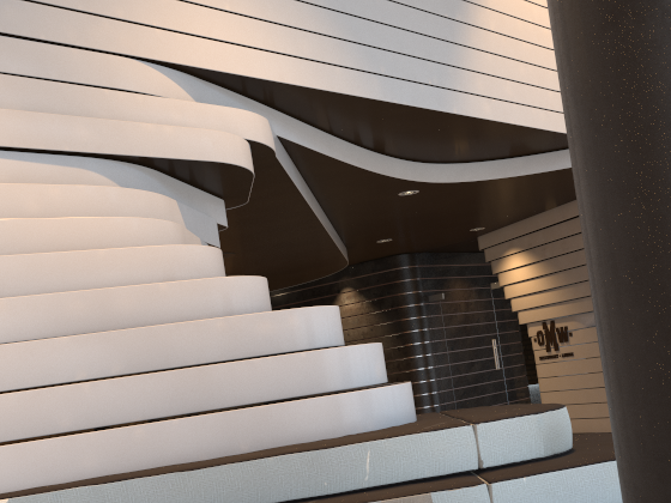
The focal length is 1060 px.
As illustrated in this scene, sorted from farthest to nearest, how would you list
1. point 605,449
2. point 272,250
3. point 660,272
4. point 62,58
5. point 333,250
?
point 333,250
point 272,250
point 62,58
point 605,449
point 660,272

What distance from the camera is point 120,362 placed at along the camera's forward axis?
3964mm

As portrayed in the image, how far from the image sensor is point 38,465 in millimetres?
3637

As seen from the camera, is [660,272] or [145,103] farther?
[145,103]

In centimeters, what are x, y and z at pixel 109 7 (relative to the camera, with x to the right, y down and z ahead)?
(-111, -119, 541)

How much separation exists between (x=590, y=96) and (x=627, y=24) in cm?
12

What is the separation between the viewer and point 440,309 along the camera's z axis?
14.8m

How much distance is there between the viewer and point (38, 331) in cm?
402

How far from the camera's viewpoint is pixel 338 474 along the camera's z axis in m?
3.55

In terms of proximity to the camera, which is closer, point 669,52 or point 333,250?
point 669,52

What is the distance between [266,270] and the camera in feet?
42.0

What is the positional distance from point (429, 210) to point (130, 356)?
290 inches

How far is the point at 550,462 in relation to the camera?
11.8 ft

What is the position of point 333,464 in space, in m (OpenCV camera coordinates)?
(-0.01, 0.73, 3.56)

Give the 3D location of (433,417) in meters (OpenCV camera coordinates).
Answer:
(0.41, 0.69, 4.36)

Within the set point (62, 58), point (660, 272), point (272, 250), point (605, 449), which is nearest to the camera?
point (660, 272)

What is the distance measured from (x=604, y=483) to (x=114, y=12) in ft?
11.2

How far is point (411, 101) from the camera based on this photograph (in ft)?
24.0

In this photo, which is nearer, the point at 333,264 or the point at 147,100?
the point at 147,100

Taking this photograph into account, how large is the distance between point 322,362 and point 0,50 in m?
2.11

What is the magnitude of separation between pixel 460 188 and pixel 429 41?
2570 millimetres

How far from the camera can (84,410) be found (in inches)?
151

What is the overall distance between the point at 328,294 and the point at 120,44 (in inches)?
409
